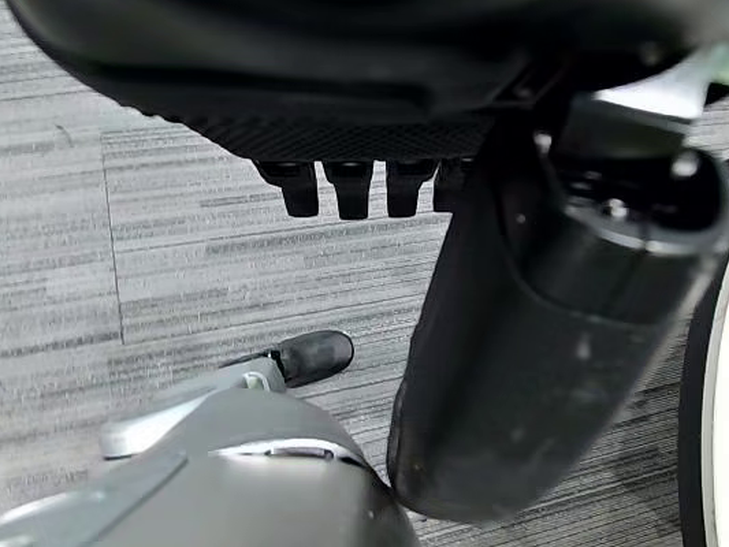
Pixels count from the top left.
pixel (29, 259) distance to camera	24 inches.
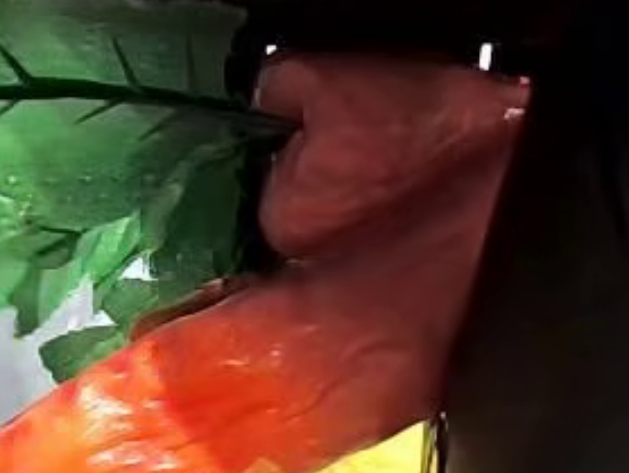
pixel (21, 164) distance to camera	4 inches.
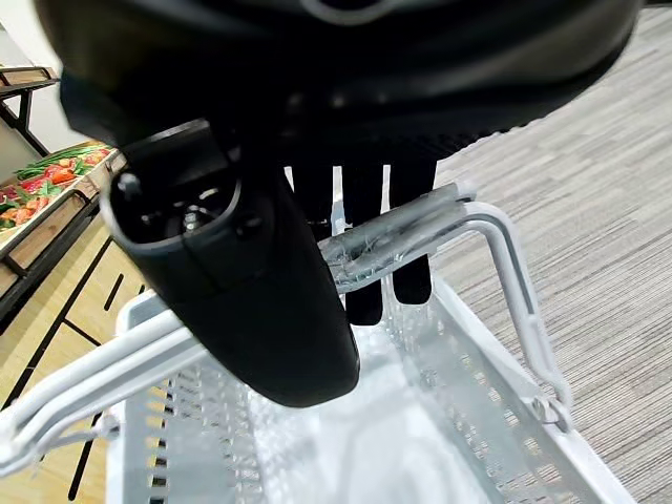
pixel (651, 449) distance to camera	21 inches.
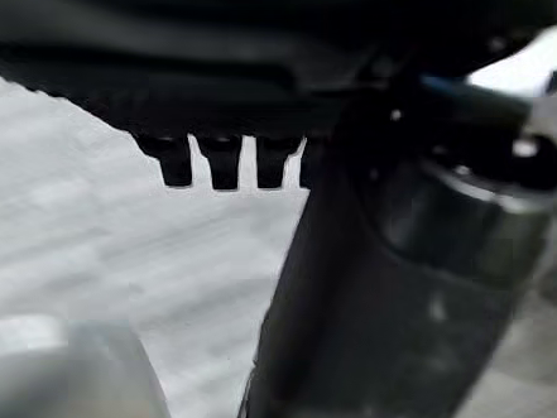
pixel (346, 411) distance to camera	3 inches.
